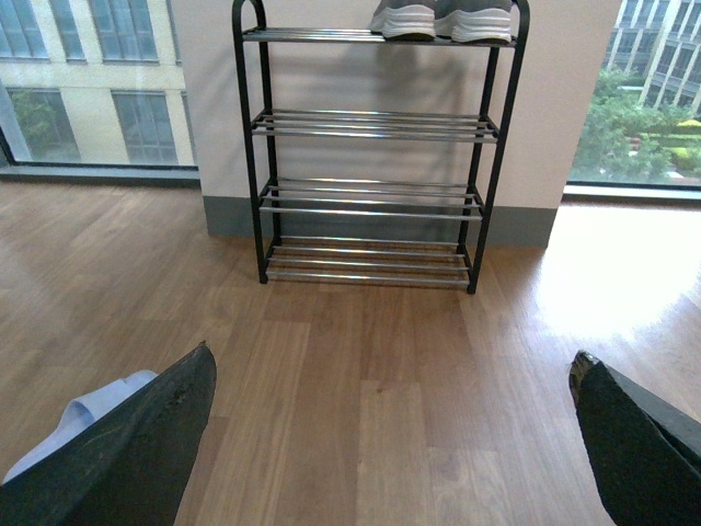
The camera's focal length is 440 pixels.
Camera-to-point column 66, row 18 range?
about 1402 mm
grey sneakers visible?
yes
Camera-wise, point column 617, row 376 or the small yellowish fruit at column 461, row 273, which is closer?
I can't see the small yellowish fruit here.
